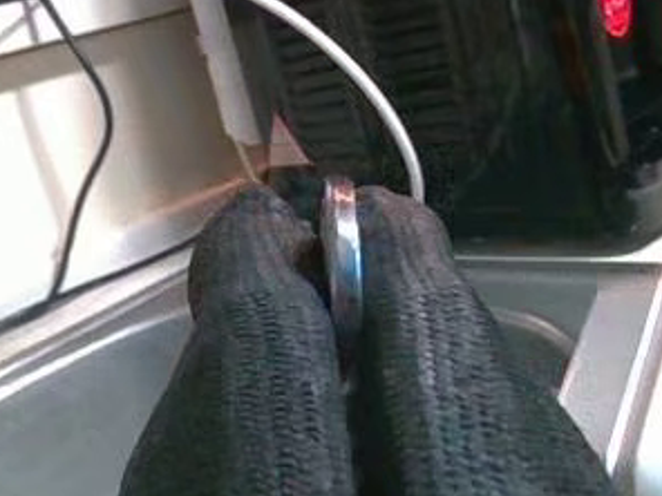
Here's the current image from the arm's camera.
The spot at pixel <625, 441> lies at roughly 36.1 cm from the camera.
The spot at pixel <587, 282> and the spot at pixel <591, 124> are 9.4 cm apart.
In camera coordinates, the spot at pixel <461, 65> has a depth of 57.0 cm.
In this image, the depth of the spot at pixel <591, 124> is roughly 53.6 cm.
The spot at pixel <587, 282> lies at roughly 51.8 cm from the camera.
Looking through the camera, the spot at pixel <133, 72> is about 76.8 cm away.
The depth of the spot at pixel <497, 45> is 55.0 cm.
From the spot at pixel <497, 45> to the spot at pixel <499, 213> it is 11.0 cm.
